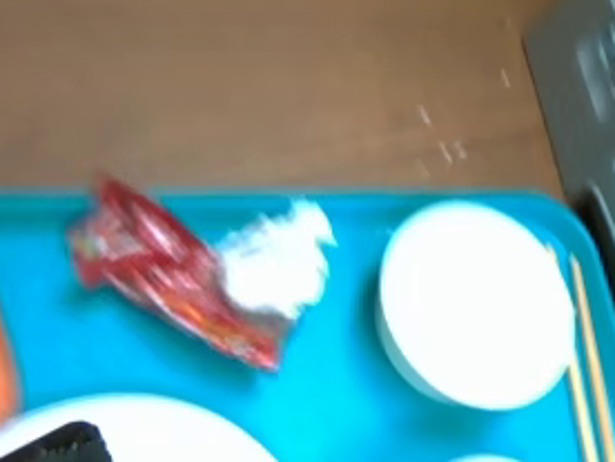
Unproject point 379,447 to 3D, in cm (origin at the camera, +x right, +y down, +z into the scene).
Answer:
(4.1, 12.0, 40.7)

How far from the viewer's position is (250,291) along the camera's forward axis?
1.298 ft

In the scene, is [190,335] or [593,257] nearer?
[190,335]

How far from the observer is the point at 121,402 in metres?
0.366

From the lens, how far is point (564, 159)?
523mm

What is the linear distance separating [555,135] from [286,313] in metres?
0.266

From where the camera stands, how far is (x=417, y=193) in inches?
19.10

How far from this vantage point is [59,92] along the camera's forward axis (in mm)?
457

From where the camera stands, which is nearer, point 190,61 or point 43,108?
point 43,108

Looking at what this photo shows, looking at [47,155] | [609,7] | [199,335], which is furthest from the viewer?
[609,7]

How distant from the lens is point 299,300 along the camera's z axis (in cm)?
40.0

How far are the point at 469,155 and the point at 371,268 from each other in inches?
4.88

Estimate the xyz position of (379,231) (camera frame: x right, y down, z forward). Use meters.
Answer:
(0.047, 0.000, 0.465)

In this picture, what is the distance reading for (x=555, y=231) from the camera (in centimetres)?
49.5

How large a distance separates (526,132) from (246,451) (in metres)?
0.314

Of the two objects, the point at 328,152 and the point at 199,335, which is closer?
the point at 199,335

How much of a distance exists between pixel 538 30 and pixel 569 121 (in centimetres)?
8.7

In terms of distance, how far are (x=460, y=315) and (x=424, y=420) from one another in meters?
0.067

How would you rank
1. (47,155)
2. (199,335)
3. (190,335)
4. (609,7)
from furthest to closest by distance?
(609,7) > (47,155) > (190,335) > (199,335)

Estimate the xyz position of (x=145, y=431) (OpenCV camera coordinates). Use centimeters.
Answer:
(-7.4, 9.5, 36.8)

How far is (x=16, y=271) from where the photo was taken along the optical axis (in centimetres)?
40.5

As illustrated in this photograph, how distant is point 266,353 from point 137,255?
0.082m

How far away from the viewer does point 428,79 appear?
20.95 inches
